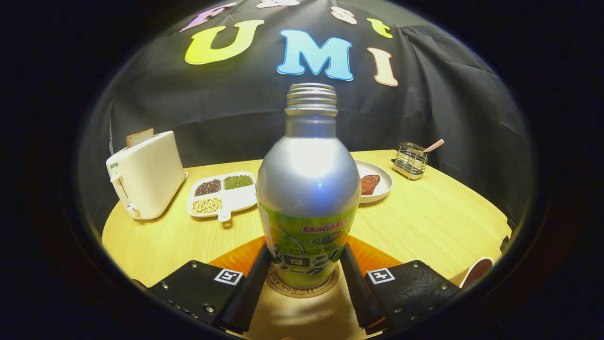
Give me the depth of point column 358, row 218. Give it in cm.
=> 23.6cm.
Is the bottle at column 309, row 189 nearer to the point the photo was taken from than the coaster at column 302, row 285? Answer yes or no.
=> Yes.
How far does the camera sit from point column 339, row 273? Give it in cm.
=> 14.5cm.
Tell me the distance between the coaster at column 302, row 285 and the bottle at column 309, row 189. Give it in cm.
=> 12.7cm.
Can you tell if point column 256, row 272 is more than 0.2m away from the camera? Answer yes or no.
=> No.
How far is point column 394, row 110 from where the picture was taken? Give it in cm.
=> 66.5cm.
